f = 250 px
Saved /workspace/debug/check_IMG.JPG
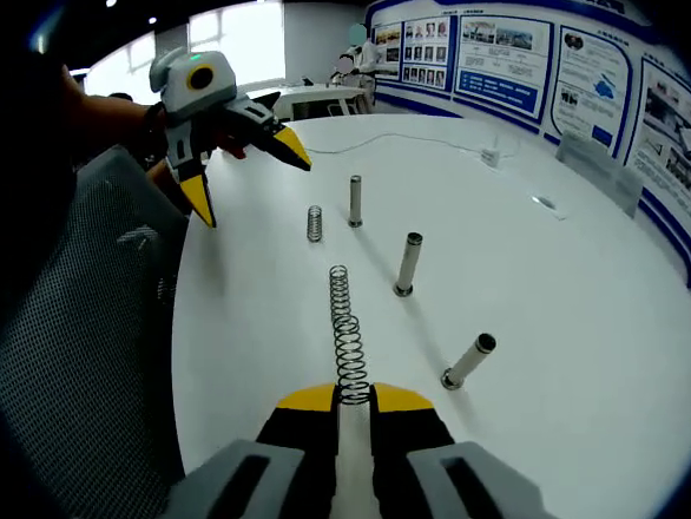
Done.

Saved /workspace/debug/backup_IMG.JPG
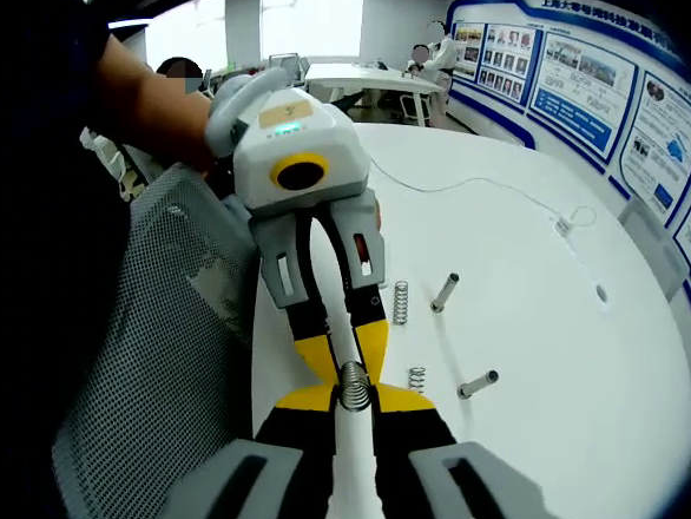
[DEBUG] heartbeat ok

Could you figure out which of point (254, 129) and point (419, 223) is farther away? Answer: point (419, 223)
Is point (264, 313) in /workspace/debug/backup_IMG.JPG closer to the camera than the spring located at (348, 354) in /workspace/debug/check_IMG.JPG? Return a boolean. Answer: false
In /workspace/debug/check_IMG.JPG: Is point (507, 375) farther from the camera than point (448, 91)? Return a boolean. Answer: false
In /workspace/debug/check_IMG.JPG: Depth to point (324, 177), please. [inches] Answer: around 14.9 inches
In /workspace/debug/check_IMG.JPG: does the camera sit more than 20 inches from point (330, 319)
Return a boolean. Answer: false
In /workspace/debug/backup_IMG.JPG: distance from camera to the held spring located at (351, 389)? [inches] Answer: around 4.5 inches
